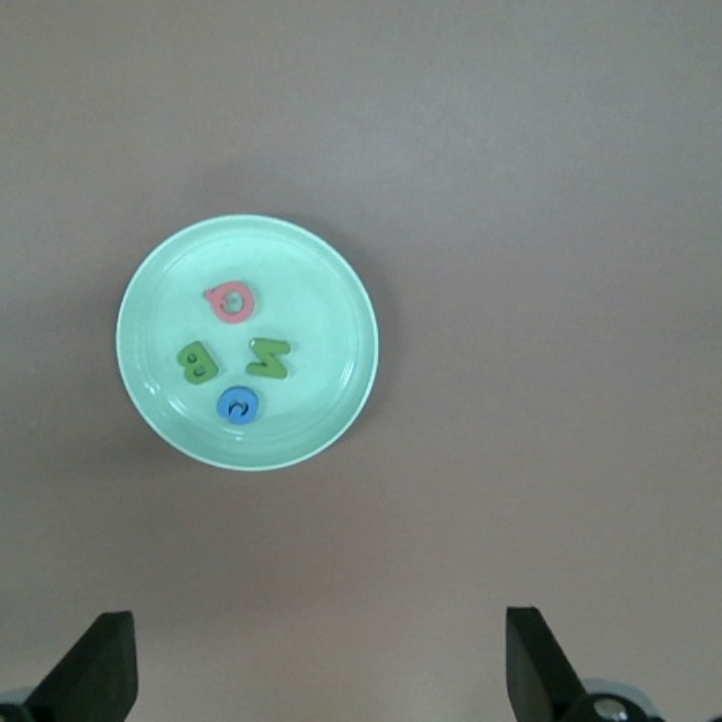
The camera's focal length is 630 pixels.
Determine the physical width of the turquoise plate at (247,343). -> 19.7cm
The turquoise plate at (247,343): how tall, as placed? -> 2.1cm
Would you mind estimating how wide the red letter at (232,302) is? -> 3.1cm
